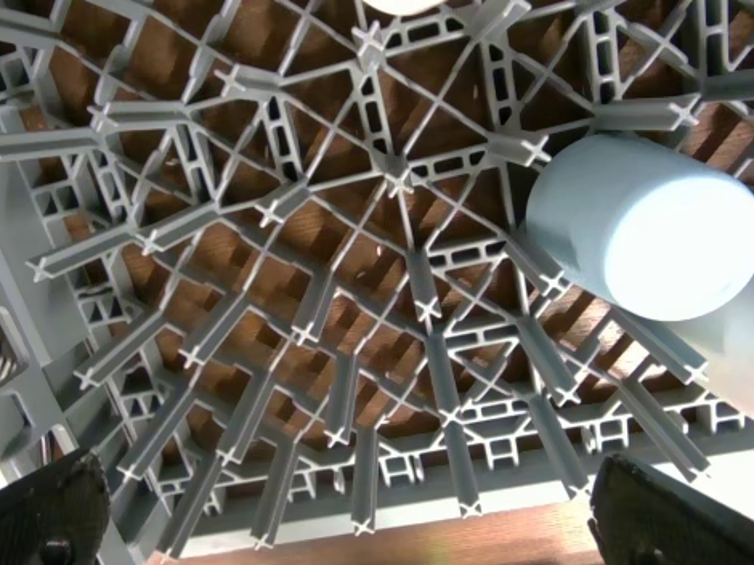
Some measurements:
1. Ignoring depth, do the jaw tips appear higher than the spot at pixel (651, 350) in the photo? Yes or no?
No.
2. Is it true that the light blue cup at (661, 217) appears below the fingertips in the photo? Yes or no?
No.
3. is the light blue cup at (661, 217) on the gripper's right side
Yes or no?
Yes.
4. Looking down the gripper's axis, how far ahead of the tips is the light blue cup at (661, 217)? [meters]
0.104 m.
